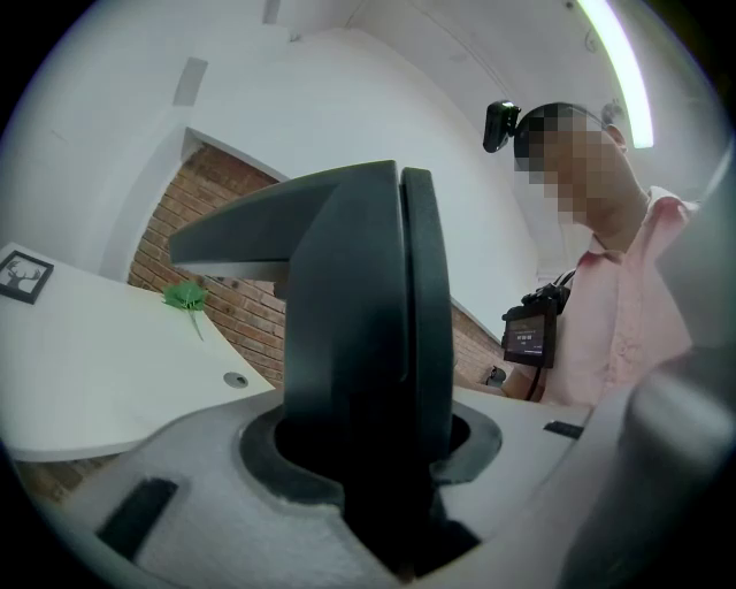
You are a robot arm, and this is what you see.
From where the picture was taken, the spot at pixel (263, 211) is about 8.0 centimetres away.
In this photo, of the spot at pixel (263, 375) and the spot at pixel (528, 257), the one closer to the camera is the spot at pixel (263, 375).
The scene depth at the spot at pixel (258, 292) is 73.8 centimetres.
Of the spot at pixel (522, 241) and the spot at pixel (305, 197), nearest the camera position is the spot at pixel (305, 197).
In camera coordinates, the spot at pixel (505, 190) has a depth of 148.0 centimetres.
